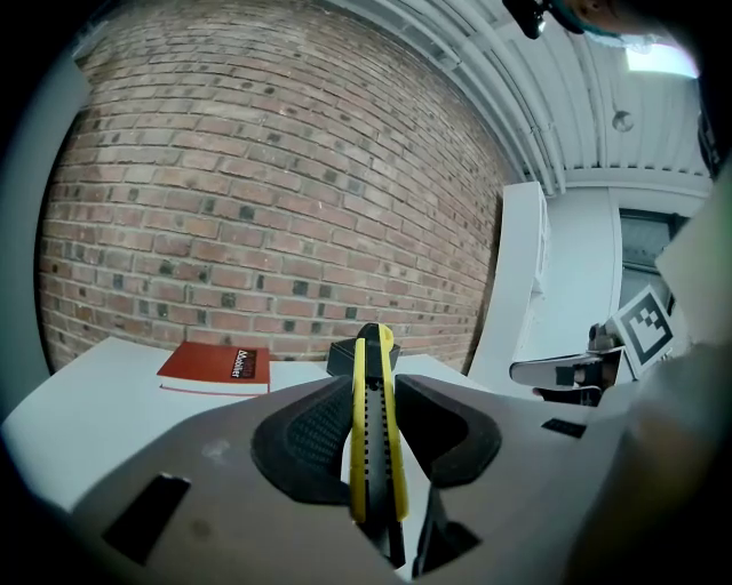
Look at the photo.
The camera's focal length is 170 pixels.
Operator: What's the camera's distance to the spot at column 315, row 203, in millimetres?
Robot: approx. 444 millimetres
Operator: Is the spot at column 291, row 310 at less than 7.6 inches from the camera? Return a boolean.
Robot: false
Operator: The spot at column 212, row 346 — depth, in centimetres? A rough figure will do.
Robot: approx. 35 centimetres
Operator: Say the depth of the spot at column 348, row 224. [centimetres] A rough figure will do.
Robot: approx. 50 centimetres
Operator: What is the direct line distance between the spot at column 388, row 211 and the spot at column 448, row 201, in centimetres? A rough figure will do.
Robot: approx. 38 centimetres
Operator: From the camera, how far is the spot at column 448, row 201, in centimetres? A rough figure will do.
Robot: approx. 72 centimetres
